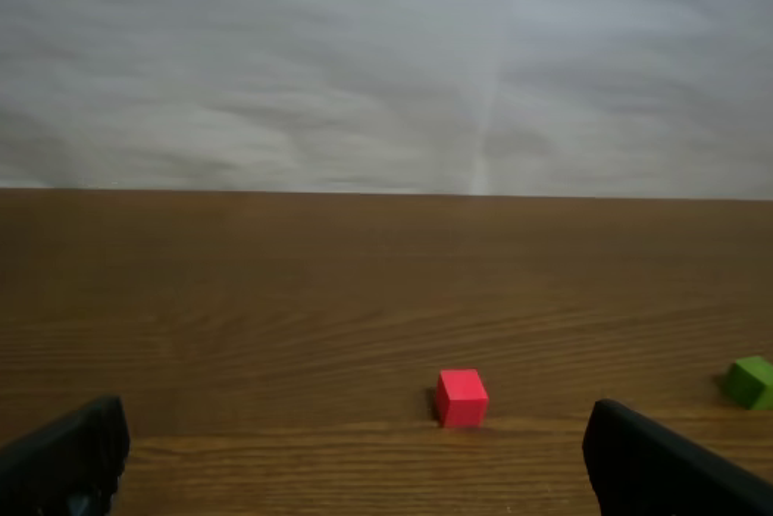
Would moving the gripper 400 mm in its pointing direction leave it still before the red cube @ column 459, row 393?
=> No
how much left or right till im lined up with the green cube @ column 757, row 385
Give it in mm. Positive means right.
=> 288
what's the side-to-side gap from the fingers to the red cube @ column 459, row 393
Give it in mm. Use signs: + is right.
=> 65
